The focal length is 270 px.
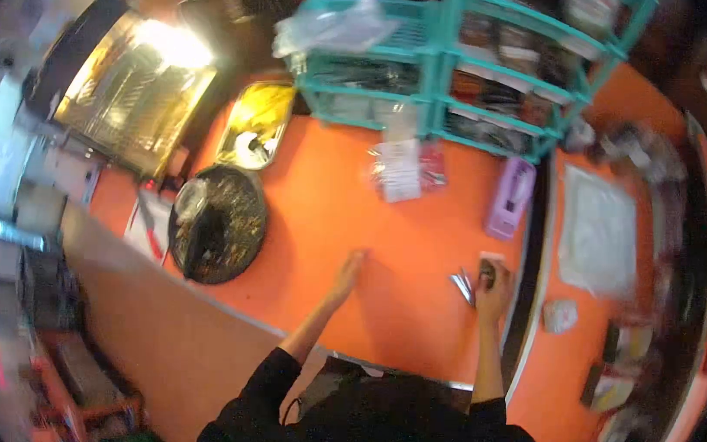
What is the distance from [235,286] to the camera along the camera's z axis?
63.5 centimetres

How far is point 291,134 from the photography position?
0.810 metres

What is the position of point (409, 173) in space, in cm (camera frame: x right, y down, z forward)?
(12.4, -10.5, 57.3)

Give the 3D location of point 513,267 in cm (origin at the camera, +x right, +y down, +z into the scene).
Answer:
(39.2, 11.3, 55.7)

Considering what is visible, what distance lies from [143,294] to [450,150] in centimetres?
117.0

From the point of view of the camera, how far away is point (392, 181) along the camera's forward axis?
579mm

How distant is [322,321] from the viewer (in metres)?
0.454

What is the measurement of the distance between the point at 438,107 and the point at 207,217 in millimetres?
643

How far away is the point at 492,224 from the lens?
1.779 feet

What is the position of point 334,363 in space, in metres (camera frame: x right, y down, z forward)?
(-0.043, 0.335, 0.560)

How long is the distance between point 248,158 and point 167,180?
0.940ft

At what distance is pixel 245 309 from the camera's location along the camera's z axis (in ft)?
2.084

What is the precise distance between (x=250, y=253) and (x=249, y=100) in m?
0.501

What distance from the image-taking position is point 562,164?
0.492 m

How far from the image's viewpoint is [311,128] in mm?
808

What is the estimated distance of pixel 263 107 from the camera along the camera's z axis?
741 mm
